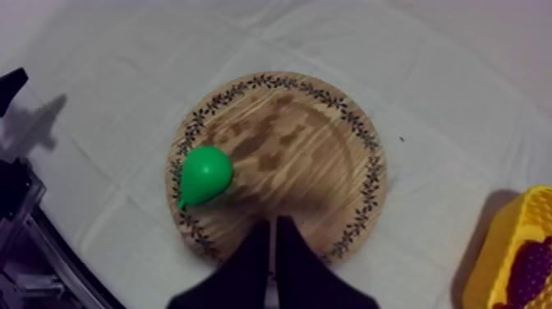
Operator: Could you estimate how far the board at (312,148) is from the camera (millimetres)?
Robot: 451 mm
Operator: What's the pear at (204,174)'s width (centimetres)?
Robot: 6.5 cm
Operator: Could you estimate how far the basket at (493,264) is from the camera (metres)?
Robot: 0.325 m
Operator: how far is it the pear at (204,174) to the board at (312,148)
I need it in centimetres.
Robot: 15.6 cm
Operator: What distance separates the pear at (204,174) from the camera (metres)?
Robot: 0.390 m
